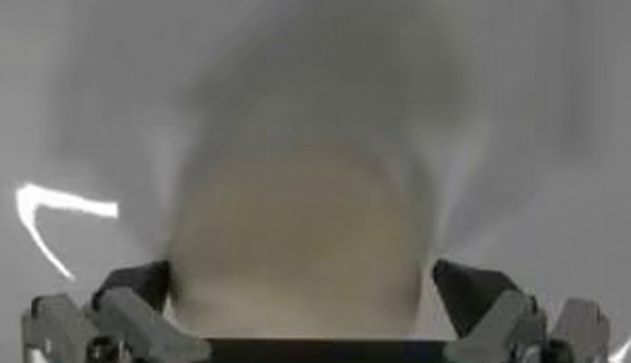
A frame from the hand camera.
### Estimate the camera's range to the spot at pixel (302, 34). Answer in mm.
about 229 mm

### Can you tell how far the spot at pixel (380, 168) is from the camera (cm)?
about 23.7 cm

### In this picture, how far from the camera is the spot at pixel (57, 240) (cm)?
about 23.0 cm

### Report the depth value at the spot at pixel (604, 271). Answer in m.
about 0.257 m

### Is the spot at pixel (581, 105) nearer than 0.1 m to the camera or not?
no

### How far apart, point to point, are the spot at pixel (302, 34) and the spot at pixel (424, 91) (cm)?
about 4.6 cm

